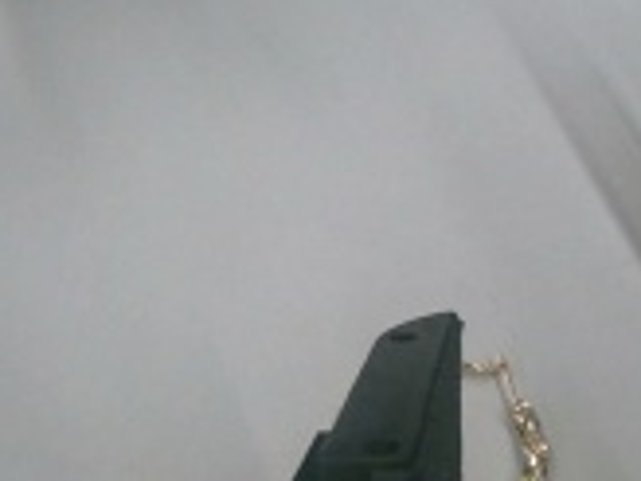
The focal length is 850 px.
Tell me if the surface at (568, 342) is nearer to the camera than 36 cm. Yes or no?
Yes
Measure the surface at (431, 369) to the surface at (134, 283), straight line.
Somewhere around 123 mm.
